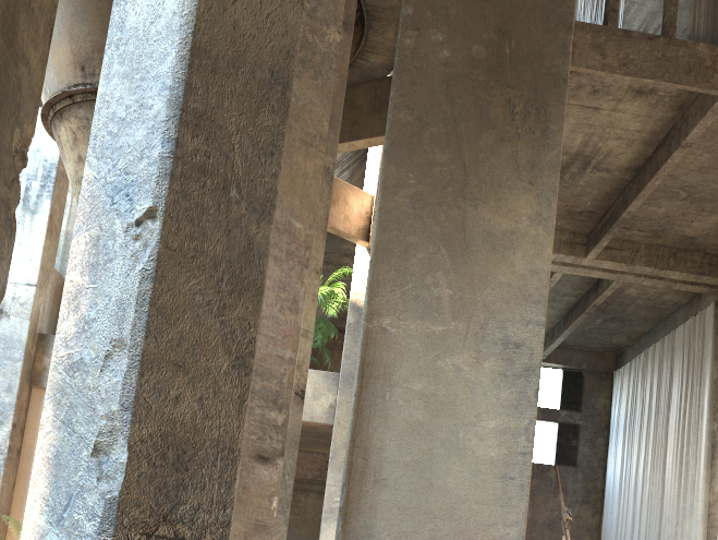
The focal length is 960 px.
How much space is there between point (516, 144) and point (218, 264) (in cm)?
426

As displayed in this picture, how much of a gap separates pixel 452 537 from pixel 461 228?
187cm

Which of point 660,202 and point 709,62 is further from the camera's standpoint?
point 660,202

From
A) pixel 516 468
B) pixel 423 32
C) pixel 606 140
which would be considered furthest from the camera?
pixel 606 140

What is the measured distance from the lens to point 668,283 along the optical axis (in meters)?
21.8

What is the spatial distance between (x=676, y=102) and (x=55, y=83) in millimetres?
10500

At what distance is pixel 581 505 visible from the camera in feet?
94.1

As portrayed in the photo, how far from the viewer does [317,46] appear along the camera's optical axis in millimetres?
5512

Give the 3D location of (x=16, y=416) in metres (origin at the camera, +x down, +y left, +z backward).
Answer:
(1.86, 4.33, -12.34)

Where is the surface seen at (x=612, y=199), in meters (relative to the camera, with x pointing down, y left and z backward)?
(-1.41, -5.07, -19.38)

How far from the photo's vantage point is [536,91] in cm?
625

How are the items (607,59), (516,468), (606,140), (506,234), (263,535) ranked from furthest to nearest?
(606,140)
(607,59)
(506,234)
(516,468)
(263,535)

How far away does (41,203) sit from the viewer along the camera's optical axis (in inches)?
517

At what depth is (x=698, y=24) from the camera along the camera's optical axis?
48.7ft

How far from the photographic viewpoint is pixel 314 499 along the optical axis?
28102mm

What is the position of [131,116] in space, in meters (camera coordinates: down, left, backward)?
(-0.32, 0.49, -2.22)

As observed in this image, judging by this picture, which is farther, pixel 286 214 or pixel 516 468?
pixel 516 468

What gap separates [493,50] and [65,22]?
12.3 ft

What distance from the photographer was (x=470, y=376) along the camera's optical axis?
5.65 metres

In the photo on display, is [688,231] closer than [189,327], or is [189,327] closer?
[189,327]

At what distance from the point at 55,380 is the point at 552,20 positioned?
16.5 ft

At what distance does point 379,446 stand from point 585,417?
2535 cm

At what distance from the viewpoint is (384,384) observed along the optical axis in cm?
561
